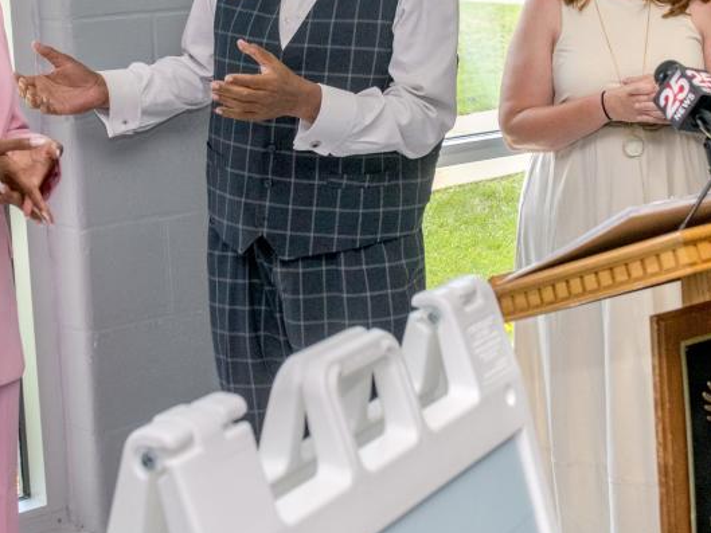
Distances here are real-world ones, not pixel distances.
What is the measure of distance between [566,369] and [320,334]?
57 cm

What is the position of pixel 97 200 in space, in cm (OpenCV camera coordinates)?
(-46, -12, 298)

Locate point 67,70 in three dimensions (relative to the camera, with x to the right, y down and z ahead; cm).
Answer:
(-47, -32, 271)

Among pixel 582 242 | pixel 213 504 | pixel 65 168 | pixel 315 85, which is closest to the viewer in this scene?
pixel 213 504

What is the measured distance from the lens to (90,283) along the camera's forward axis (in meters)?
2.99

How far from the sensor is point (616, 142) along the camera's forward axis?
307 centimetres

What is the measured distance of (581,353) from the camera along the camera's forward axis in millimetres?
3087

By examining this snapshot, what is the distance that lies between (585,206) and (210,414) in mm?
2136

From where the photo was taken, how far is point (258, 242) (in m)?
2.79

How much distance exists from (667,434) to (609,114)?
43.8 inches

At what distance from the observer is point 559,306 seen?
1.83 metres

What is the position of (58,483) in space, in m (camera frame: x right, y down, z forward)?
(-0.55, 0.41, 3.11)

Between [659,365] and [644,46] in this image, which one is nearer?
[659,365]

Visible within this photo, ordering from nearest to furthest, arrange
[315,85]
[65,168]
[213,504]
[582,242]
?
[213,504] → [582,242] → [315,85] → [65,168]

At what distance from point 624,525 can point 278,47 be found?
1.13 meters

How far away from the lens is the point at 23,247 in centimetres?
307

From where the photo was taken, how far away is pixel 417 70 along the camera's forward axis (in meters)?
2.73

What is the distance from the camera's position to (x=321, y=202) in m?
2.72

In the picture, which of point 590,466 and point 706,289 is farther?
point 590,466

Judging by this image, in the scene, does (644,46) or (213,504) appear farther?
(644,46)

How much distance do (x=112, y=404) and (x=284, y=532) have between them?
6.61ft

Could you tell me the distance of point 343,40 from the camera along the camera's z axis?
2.70m

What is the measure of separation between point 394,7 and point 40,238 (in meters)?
0.82
